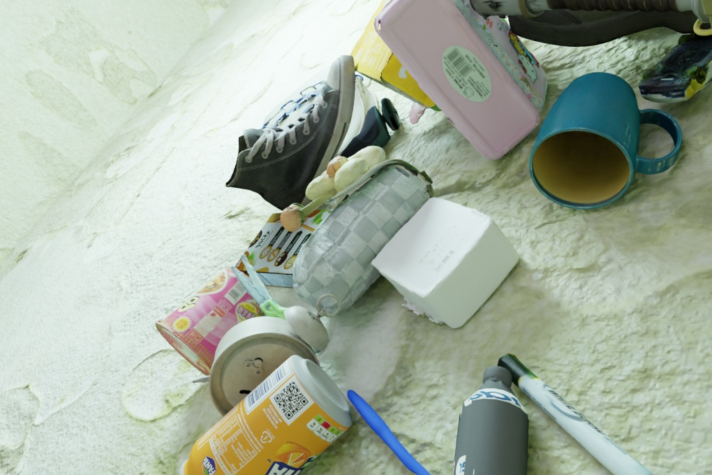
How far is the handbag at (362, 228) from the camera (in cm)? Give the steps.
Edge pixels: (406, 161), (310, 307)
Physical span parallel to the image plane ≈ 18.1 cm
Span in the image = √((406 - 310)² + (307 - 161)²) = 175 px
Focal length ≈ 640 px
Distance = focal length · physical span / span in the image = 640 · 18.1 / 175 = 66.2 cm
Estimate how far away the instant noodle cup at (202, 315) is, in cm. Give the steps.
Edge pixels: (177, 352), (251, 295)
Physical span parallel to the image plane ≈ 11.1 cm
Span in the image = √((251 - 177)² + (352 - 295)²) = 93 px
Distance = focal length · physical span / span in the image = 640 · 11.1 / 93 = 76.4 cm
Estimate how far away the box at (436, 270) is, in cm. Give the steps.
Edge pixels: (492, 220), (408, 307)
Physical span parallel to the image plane ≈ 11.2 cm
Span in the image = √((492 - 408)² + (307 - 220)²) = 121 px
Distance = focal length · physical span / span in the image = 640 · 11.2 / 121 = 59.2 cm
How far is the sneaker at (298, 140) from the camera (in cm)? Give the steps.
Edge pixels: (352, 57), (254, 192)
Physical span parallel to the image plane ≈ 22.3 cm
Span in the image = √((352 - 254)² + (192 - 57)²) = 167 px
Distance = focal length · physical span / span in the image = 640 · 22.3 / 167 = 85.5 cm
